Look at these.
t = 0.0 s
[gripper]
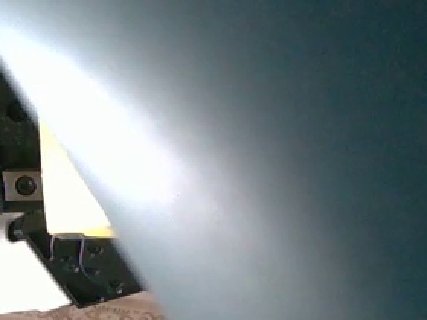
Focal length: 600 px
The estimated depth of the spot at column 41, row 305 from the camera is 295 mm.
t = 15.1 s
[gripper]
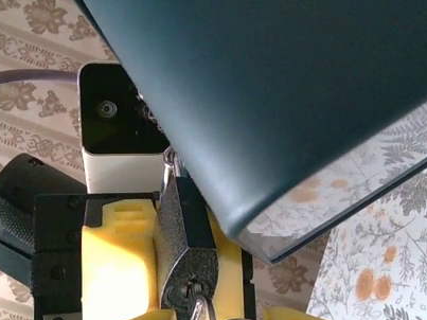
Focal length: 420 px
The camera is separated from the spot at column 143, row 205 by 165 mm.
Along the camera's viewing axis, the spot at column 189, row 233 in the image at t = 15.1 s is 97 mm out.
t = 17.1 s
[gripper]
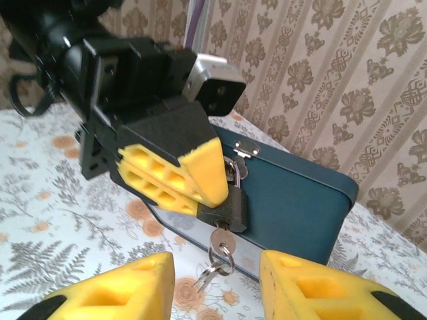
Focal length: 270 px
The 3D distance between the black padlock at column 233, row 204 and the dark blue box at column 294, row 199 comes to 46 mm.
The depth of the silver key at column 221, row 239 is 156 mm.
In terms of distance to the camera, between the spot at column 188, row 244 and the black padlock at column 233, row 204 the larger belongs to the spot at column 188, row 244.
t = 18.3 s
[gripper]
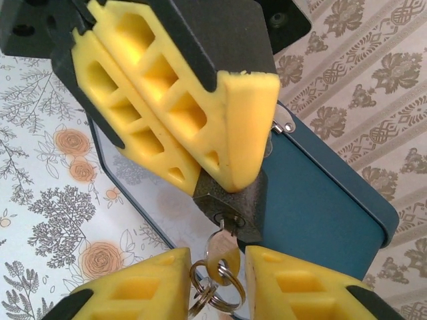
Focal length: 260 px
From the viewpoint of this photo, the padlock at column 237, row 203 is 85 mm away.
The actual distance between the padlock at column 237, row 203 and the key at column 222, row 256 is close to 19 mm.
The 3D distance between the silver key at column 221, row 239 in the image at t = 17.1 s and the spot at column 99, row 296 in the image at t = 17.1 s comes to 95 mm.
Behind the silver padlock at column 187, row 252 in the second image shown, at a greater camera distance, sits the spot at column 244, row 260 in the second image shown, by 38 mm.
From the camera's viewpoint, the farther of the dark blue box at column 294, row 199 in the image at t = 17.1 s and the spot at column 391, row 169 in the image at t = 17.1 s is the spot at column 391, row 169 in the image at t = 17.1 s.
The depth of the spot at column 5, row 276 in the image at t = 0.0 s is 286 mm.
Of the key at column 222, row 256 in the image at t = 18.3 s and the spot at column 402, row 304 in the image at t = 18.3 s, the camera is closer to the key at column 222, row 256 in the image at t = 18.3 s.
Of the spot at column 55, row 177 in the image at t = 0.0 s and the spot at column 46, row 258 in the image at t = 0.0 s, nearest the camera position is the spot at column 55, row 177 in the image at t = 0.0 s.
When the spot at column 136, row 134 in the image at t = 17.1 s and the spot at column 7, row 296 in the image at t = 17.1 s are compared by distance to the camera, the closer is the spot at column 136, row 134 in the image at t = 17.1 s.
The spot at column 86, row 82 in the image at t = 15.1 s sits 179 mm from the camera.
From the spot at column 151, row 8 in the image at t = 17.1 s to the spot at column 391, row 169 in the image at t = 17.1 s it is 661 mm.
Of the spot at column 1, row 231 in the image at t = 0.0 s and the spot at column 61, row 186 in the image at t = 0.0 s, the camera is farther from the spot at column 1, row 231 in the image at t = 0.0 s.
